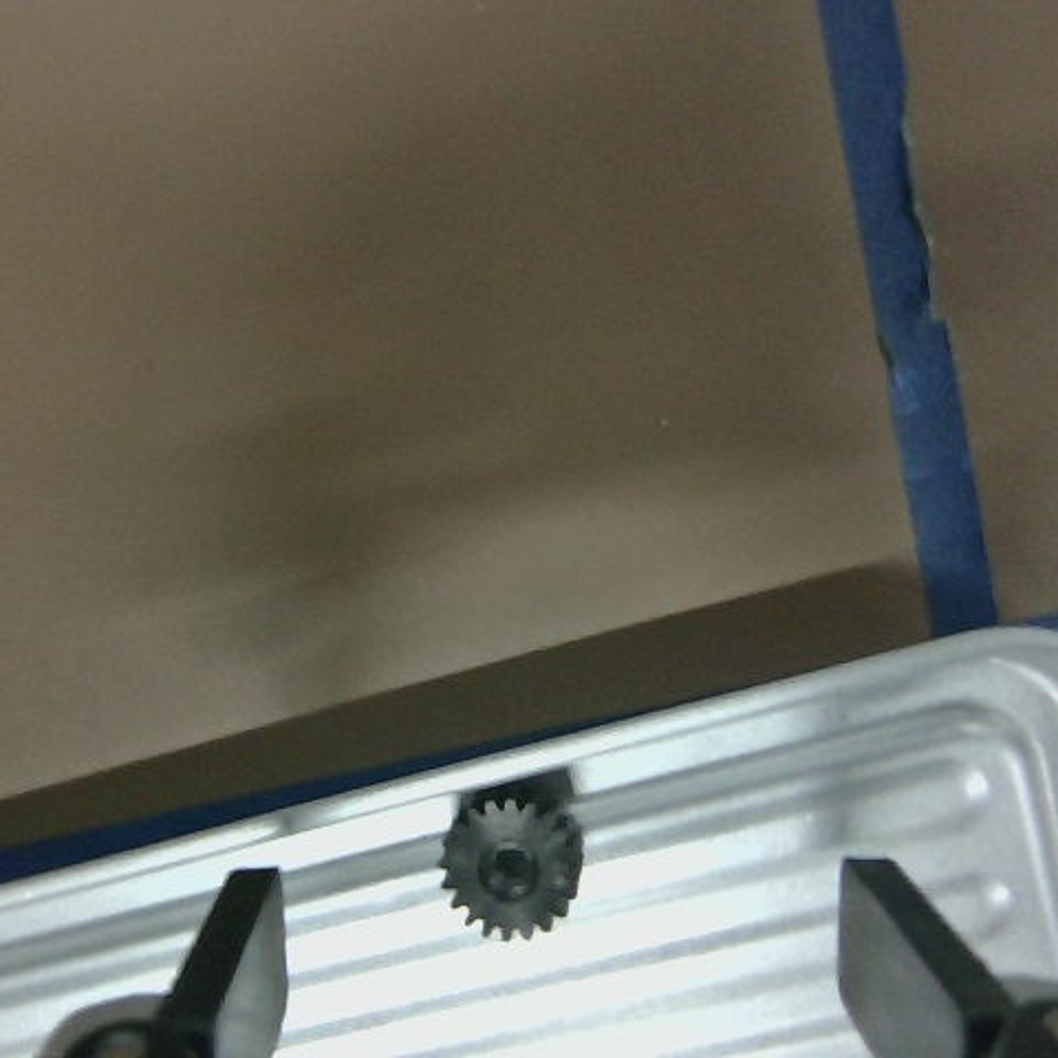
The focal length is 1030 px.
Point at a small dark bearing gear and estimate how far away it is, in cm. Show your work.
Location: (512, 854)
Endpoints: (443, 856), (575, 882)
Apparent span = √((575 - 443)² + (882 - 856)²) = 135 px
Real span ≈ 2.0 cm
Depth = focal length · real span / apparent span = 1030 · 2.0 / 135 = 15.3 cm
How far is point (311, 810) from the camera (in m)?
0.162
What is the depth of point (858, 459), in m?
0.155
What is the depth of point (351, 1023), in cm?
17.8
